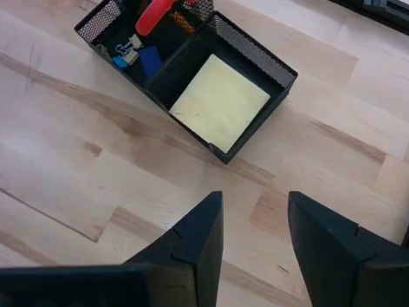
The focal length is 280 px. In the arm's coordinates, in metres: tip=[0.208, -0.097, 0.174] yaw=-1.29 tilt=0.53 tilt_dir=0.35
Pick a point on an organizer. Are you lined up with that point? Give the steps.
Organizer: at (245, 46)
Where the gripper would land: (252, 203)
Error right in the image ≈ -0.007 m
Error up in the image ≈ 0.156 m
Image right, in the arm's axes = (cos(yaw), sin(yaw)) = (cos(-1.29), sin(-1.29)) = (0.277, -0.961)
Image up, in the arm's axes = (-sin(yaw), cos(yaw)) = (0.961, 0.277)
Move = error right * image right + error up * image up = -0.007 * (0.277, -0.961) + 0.156 * (0.961, 0.277) = (0.148, 0.050) m
New position = tip + move = (0.208, -0.097) + (0.148, 0.050) = (0.356, -0.047) m
Length of the move = sqrt(0.148^2 + 0.050^2) = 0.156 m
Lined up (within 0.02 m)? 0.156 >= 0.02, so no
